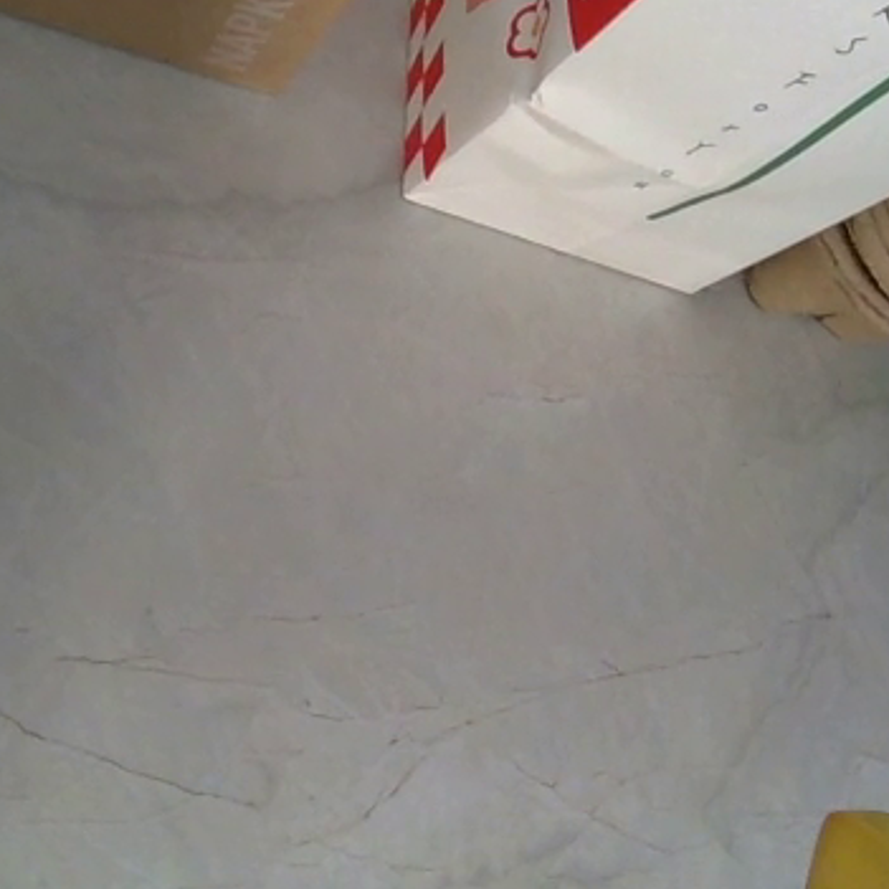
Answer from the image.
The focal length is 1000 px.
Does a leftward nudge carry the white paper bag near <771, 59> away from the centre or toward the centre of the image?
toward the centre
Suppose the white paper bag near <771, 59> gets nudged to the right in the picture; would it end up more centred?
no
